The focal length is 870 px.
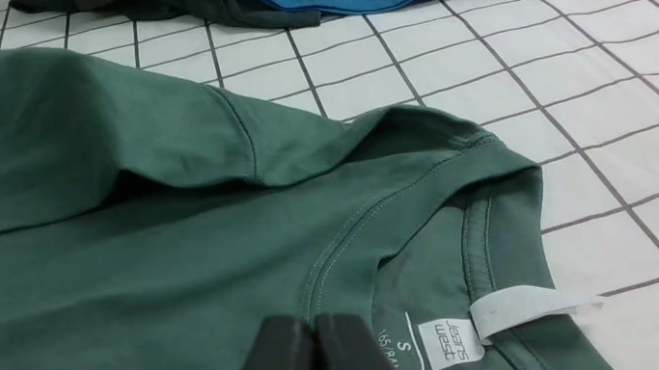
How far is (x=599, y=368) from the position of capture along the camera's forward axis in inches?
11.88

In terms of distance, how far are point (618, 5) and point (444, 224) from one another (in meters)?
0.209

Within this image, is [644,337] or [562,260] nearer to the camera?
[644,337]

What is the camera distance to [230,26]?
569 millimetres

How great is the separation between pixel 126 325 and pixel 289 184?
0.339 feet

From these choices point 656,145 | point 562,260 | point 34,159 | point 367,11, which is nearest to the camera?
point 562,260

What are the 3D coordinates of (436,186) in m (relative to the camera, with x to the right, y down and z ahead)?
(0.047, 0.001, 0.387)

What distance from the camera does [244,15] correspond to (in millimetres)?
556

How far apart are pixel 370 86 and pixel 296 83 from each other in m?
0.044

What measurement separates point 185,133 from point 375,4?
18.6 cm

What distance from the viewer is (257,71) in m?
0.515

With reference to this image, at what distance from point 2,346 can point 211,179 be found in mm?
116

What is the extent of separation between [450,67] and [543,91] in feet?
0.185

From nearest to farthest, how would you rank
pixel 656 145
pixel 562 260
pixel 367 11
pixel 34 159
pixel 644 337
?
1. pixel 644 337
2. pixel 562 260
3. pixel 656 145
4. pixel 34 159
5. pixel 367 11

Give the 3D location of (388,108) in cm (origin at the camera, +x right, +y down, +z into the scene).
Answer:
(2.8, -3.7, 41.9)

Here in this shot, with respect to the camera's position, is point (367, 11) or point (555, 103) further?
point (367, 11)

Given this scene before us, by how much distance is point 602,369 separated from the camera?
30.1 cm

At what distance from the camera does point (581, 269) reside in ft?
1.125

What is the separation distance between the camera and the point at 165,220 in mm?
410

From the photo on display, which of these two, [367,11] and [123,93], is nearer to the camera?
[123,93]

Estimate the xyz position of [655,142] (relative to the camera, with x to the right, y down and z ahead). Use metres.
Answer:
(0.144, -0.019, 0.396)

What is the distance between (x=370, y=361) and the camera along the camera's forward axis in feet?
0.330

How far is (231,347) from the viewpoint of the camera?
0.339 metres
